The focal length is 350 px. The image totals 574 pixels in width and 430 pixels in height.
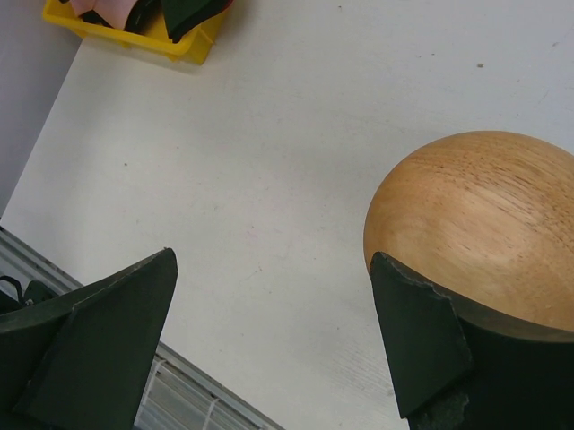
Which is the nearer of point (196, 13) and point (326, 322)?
point (326, 322)

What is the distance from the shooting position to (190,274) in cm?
49.7

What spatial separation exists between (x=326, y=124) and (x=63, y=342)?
0.43 metres

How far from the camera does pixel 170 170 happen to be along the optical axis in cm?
54.5

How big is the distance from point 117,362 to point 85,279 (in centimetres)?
55.0

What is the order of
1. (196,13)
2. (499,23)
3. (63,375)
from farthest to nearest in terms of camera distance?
1. (196,13)
2. (499,23)
3. (63,375)

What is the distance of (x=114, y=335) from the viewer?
97 millimetres

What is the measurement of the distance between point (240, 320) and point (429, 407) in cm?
38.8

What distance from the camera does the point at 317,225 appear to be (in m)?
0.44

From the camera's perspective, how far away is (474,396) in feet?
0.23

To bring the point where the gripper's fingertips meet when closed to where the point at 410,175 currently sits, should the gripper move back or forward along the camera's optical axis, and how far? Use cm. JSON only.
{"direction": "forward", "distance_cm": 4.3}

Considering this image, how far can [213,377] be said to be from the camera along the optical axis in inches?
17.94

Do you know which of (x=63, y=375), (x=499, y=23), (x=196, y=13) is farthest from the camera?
(x=196, y=13)

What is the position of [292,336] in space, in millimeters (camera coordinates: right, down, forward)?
(7, 142, 427)

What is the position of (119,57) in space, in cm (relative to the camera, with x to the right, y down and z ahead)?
(-30.7, -29.8, 63.6)

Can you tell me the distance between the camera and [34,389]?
0.222ft

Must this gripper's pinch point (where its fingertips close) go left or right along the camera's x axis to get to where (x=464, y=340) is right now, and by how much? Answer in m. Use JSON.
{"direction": "right", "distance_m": 0.043}

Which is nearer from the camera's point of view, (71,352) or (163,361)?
(71,352)

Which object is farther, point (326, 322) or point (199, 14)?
point (199, 14)

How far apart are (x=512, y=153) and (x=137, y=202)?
1.705ft

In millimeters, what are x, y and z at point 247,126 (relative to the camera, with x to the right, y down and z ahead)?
(-57, -135, 506)

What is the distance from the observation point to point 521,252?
159 millimetres

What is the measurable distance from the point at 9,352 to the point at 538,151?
0.22m

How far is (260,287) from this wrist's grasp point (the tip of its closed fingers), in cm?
31.4

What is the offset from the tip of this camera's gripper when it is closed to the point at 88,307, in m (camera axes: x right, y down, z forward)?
(-0.043, 0.005, -0.064)

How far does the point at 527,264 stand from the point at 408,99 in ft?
1.05

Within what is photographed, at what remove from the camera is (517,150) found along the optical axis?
6.91 inches
